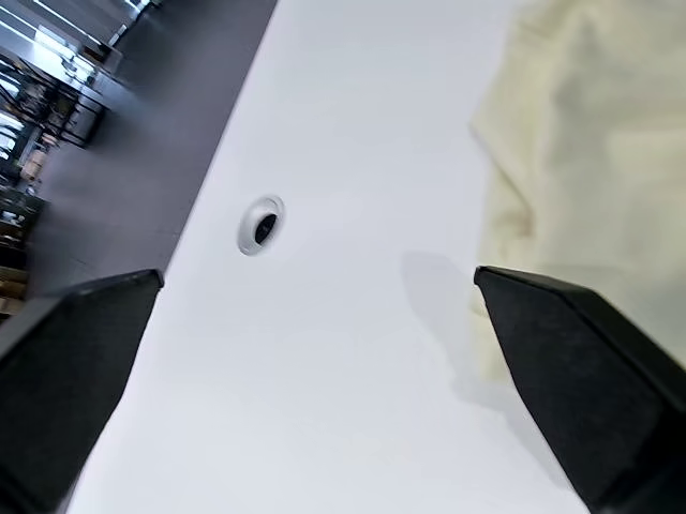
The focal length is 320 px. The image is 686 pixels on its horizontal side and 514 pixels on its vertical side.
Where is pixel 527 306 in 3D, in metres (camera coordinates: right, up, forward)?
(0.042, -0.008, 0.074)

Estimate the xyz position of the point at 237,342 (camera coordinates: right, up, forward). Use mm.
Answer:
(-88, -59, 269)

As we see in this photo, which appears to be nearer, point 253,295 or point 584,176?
point 584,176

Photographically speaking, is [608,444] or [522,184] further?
[522,184]

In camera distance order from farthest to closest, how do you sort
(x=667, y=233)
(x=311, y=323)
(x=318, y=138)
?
(x=318, y=138)
(x=311, y=323)
(x=667, y=233)

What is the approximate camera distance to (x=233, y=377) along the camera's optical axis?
0.841 feet

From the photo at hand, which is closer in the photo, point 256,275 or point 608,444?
point 608,444

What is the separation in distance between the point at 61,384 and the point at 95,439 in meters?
0.019

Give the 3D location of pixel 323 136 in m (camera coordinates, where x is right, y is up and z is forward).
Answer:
(-0.018, 0.121, 0.292)

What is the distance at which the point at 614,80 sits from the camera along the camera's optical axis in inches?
6.00

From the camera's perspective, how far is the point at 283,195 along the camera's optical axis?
300 mm

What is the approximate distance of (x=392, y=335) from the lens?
182 mm

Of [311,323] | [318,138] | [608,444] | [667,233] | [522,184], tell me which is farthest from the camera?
[318,138]

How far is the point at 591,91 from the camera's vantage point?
6.22 inches

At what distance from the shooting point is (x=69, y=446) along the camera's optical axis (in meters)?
0.062

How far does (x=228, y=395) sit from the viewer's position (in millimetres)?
251

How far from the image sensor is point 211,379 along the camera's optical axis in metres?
0.272

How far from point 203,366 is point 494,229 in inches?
10.12

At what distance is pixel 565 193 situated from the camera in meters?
0.149

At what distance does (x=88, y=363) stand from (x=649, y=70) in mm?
235

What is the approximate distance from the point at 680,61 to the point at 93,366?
0.240 metres

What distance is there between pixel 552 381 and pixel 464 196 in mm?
135

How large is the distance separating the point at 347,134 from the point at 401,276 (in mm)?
145
